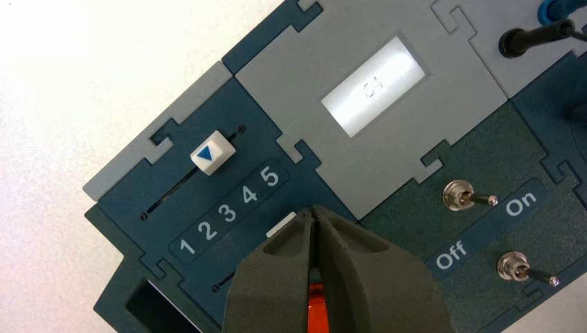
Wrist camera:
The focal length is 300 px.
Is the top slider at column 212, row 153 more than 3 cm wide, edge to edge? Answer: Nope
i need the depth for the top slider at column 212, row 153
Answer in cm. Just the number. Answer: 14.1
